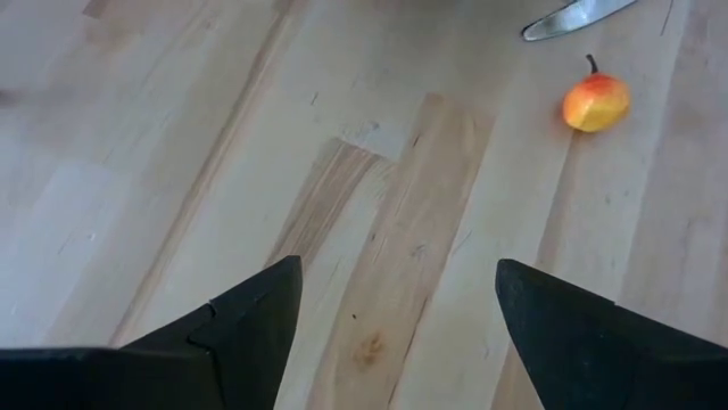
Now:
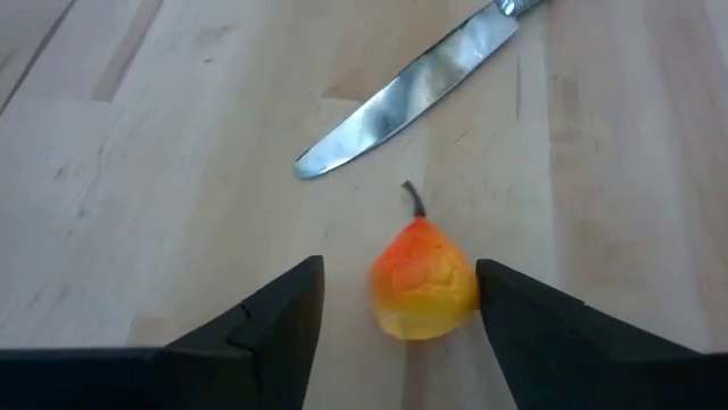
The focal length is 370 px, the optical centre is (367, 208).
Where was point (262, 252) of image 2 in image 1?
[498, 75]
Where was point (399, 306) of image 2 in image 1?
[594, 102]
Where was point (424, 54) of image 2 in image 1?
out of view
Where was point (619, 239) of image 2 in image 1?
[702, 116]
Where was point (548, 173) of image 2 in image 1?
[671, 72]
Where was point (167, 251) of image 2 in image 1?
[444, 63]
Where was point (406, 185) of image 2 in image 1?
[588, 56]
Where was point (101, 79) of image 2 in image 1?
out of view
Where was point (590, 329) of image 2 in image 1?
on the gripper
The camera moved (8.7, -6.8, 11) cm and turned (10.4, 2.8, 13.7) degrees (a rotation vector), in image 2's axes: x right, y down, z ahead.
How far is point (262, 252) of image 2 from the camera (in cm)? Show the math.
In image 1: (498, 75)
Lens distortion: small
With the camera's turn undone = (498, 75) rotated by (-10.4, -2.8, -13.7) degrees = (447, 125)
Shift in x = 447 - 262 = 185 px
Pixels from centre = 447 - 367 = 80 px
Depth = (focal length * move right - pixels from centre * move ahead) / shift = (370 * 8.7 - 80 * 11) / 185 = (3219 - 880) / 185 = 2339 / 185 = 12.6 cm
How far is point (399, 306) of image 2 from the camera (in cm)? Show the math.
In image 1: (594, 102)
Lens distortion: small
With the camera's turn undone = (594, 102) rotated by (-10.4, -2.8, -13.7) degrees = (539, 129)
Shift in y = 129 - 306 = -177 px
Pixels from centre = 129 - 208 = -79 px
Depth = (focal length * move down - pixels from centre * move ahead) / shift = (370 * (-6.8) - (-79) * 11) / (-177) = (-2516 - (-869)) / (-177) = -1647 / (-177) = 9.3 cm
